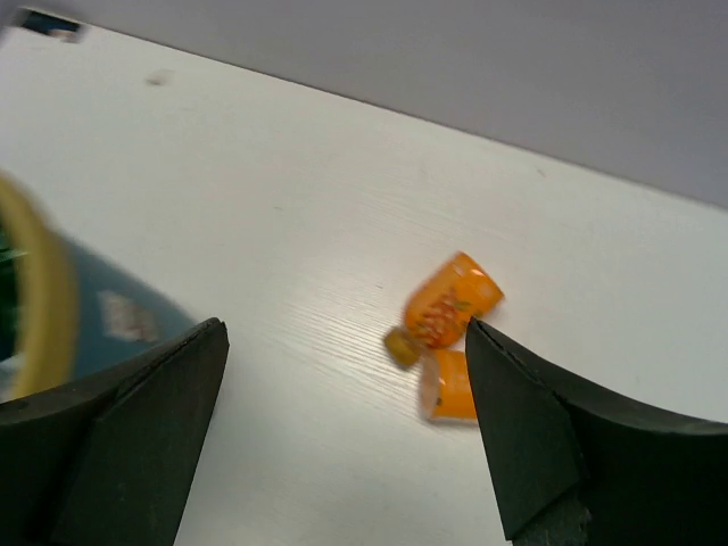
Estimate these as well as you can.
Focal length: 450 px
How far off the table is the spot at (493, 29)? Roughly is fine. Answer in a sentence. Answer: It's 14 cm up.
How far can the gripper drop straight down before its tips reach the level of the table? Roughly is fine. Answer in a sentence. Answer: The drop is 32 cm.
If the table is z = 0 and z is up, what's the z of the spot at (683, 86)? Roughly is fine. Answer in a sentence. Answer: It's 13 cm up.
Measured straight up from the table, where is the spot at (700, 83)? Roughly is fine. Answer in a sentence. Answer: It's 14 cm up.
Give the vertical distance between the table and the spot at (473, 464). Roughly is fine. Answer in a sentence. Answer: Its height is 0 cm.
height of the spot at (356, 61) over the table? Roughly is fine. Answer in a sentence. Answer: It's 6 cm up.
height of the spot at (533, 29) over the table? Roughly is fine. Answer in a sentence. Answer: It's 15 cm up.
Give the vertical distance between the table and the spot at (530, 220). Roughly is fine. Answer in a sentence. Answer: Its height is 0 cm.
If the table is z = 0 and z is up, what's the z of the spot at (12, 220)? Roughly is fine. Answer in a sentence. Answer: Its height is 28 cm.
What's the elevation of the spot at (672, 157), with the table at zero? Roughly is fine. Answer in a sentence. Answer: It's 5 cm up.
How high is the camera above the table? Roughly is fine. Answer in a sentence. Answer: It's 47 cm up.
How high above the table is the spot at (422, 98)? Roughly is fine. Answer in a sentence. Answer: It's 3 cm up.
